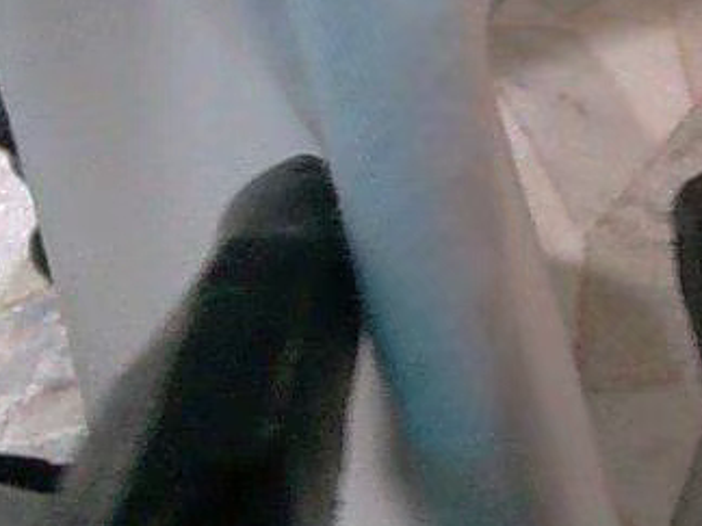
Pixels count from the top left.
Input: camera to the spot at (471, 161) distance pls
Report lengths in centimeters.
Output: 7.8 centimeters
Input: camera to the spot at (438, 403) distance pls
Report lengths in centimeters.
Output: 7.9 centimeters
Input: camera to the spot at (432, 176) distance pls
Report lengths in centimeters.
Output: 7.7 centimeters
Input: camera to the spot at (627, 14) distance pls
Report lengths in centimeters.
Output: 92.2 centimeters
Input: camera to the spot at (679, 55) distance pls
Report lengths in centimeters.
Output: 90.6 centimeters
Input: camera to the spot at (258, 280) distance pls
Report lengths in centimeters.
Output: 7.3 centimeters
